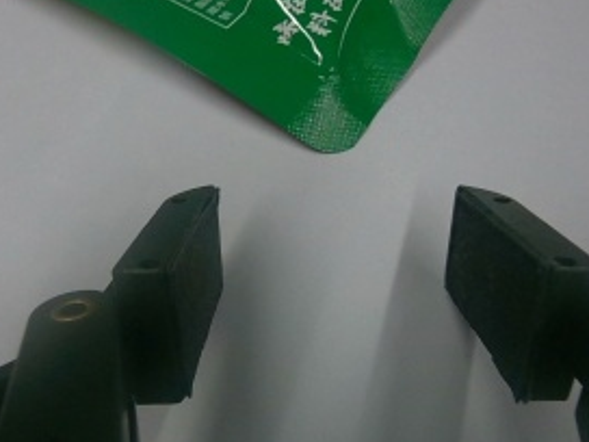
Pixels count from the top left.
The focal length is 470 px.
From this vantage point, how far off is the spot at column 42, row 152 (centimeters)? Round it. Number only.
13
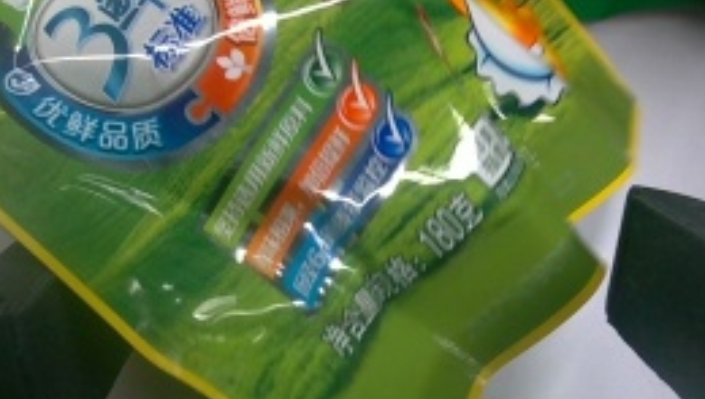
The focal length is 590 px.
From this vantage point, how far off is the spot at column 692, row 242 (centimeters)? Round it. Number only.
8
